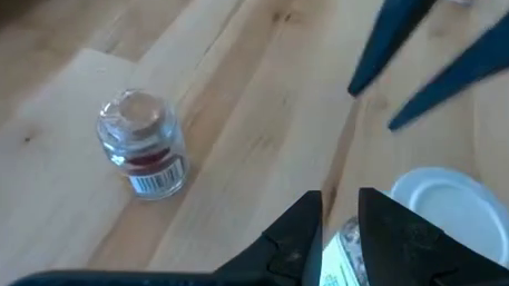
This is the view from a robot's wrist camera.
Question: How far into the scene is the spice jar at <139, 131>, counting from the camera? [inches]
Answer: 6.8 inches

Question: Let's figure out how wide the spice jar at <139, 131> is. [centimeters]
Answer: 3.7 centimeters

